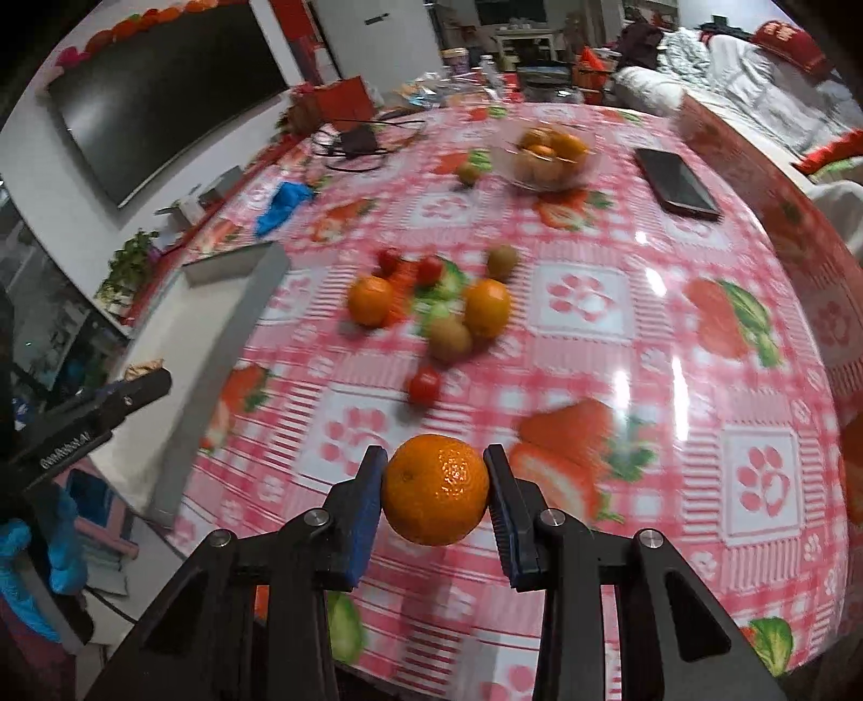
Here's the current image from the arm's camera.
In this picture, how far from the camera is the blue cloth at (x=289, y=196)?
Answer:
39.1 cm.
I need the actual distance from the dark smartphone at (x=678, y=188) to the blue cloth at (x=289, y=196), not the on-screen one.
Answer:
49.0 cm.
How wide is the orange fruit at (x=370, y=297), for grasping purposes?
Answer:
3.1 cm.
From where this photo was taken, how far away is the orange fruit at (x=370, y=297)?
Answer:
21.8 cm.
